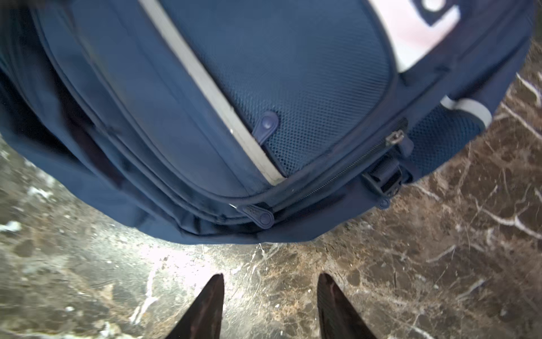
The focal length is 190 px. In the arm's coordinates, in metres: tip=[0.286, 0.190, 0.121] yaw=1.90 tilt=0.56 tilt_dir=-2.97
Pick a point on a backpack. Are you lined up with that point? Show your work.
Backpack: at (238, 121)
Where the gripper would land: (260, 243)
Gap right in the picture ≈ -0.019 m
Gap up in the picture ≈ 0.085 m
Picture right, in the arm's axes = (cos(yaw), sin(yaw)) = (cos(1.90), sin(1.90)) = (-0.323, 0.946)
Picture up, in the arm's axes = (-sin(yaw), cos(yaw)) = (-0.946, -0.323)
Move = gap right × picture right + gap up × picture up = -0.019 × (-0.323, 0.946) + 0.085 × (-0.946, -0.323) = (-0.074, -0.045) m
Goal = tip + move = (0.286, 0.190) + (-0.074, -0.045) = (0.212, 0.145) m
Length of the move = √((-0.074)² + (-0.045)²) = 0.087 m
Lined up (within 0.02 m)? 0.087 ≥ 0.02, so no
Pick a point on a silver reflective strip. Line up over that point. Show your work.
Silver reflective strip: at (159, 17)
Where the gripper would land: (260, 243)
Gap right in the picture ≈ -0.069 m
Gap up in the picture ≈ 0.143 m
Picture right, in the arm's axes = (cos(yaw), sin(yaw)) = (cos(1.90), sin(1.90)) = (-0.323, 0.946)
Picture up, in the arm's axes = (-sin(yaw), cos(yaw)) = (-0.946, -0.323)
Move = gap right × picture right + gap up × picture up = -0.069 × (-0.323, 0.946) + 0.143 × (-0.946, -0.323) = (-0.113, -0.111) m
Goal = tip + move = (0.286, 0.190) + (-0.113, -0.111) = (0.173, 0.079) m
Length of the move = √((-0.113)² + (-0.111)²) = 0.158 m
Already lined up (within 0.02 m)? 0.158 ≥ 0.02, so no
